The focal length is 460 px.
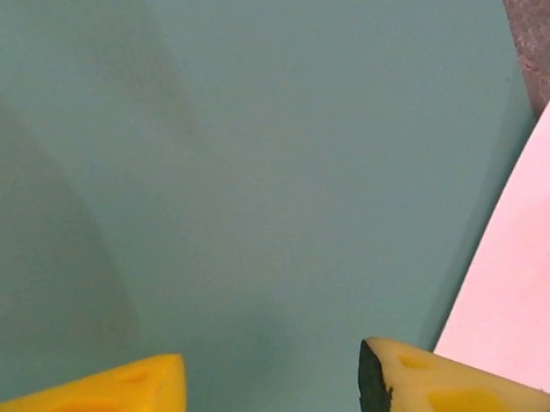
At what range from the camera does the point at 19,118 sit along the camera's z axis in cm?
9.6

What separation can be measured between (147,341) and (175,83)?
0.200 ft

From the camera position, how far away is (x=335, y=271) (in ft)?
0.400

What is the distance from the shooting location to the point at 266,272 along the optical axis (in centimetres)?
11.5

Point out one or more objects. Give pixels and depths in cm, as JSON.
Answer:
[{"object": "folder", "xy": [225, 124], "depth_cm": 11.3}]

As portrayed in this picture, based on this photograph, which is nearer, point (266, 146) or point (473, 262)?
point (266, 146)

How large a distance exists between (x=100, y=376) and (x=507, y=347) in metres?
0.121

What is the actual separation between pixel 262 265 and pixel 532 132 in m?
0.105

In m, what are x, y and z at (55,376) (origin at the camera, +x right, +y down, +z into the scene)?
(-0.047, 0.036, 0.096)

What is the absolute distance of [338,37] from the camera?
0.417ft

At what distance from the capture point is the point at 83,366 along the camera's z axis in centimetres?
9.8

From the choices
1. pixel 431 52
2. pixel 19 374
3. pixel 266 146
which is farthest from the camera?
pixel 431 52

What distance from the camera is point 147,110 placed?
10.6cm

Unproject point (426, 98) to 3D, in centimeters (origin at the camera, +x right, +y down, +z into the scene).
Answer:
(4.6, -3.2, 13.7)

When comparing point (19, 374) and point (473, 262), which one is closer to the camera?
point (19, 374)

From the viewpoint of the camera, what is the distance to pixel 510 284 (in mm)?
144

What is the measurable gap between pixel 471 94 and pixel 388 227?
0.054 meters

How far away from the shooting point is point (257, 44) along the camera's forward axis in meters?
0.118
